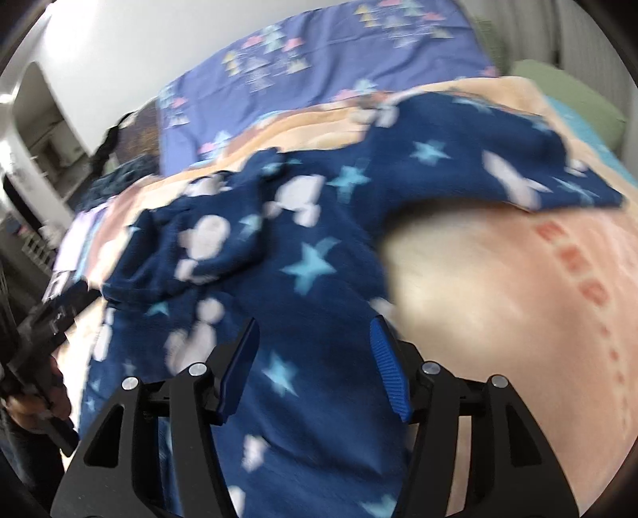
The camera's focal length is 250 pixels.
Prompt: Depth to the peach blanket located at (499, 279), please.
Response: Roughly 13.3 centimeters from the viewpoint.

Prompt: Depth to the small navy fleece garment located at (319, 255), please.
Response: Roughly 19.4 centimeters from the viewpoint.

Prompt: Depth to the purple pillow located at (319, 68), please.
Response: Roughly 70.8 centimeters from the viewpoint.

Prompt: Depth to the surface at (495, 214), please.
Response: Roughly 16.2 centimeters from the viewpoint.

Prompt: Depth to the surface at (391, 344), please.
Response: Roughly 9.2 centimeters from the viewpoint.

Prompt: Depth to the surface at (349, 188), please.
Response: Roughly 21.7 centimeters from the viewpoint.

